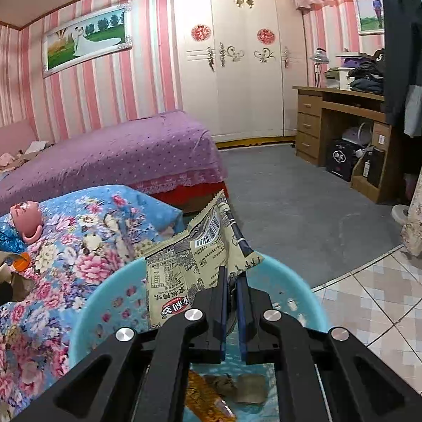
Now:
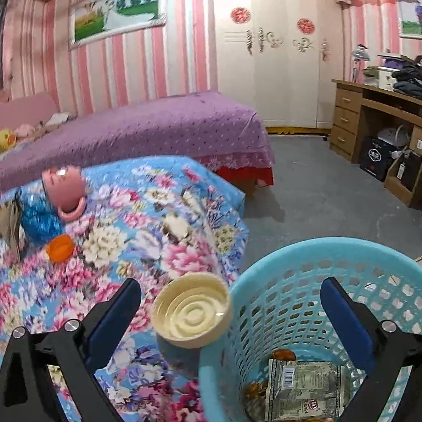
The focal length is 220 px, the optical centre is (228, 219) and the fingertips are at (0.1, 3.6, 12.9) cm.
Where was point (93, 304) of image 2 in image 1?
[35, 295]
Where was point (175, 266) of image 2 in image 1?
[81, 269]
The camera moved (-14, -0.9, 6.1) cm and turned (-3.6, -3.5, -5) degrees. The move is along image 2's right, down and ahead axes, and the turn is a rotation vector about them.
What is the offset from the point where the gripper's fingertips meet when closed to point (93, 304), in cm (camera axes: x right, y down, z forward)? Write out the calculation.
Same point in image 1: (35, 295)
Lens distortion: too large to triangulate
Estimated depth ≈ 16.2 cm
Right of the camera ≈ -12.3 cm
Down from the camera ≈ 7.8 cm
Offset = (right, down, depth) - fingertips = (-12.3, 7.8, 16.2) - (0.1, 3.6, 12.9) = (-12.4, 4.2, 3.3) cm
Between the fingers? no
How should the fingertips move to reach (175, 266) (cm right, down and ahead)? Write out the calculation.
Same point in image 1: (81, 269)
Lens distortion: too large to triangulate
Estimated depth ≈ 20.0 cm
Right of the camera ≈ -5.0 cm
Down from the camera ≈ 4.5 cm
Offset = (right, down, depth) - fingertips = (-5.0, 4.5, 20.0) - (0.1, 3.6, 12.9) = (-5.1, 0.9, 7.1) cm
Between the fingers? no
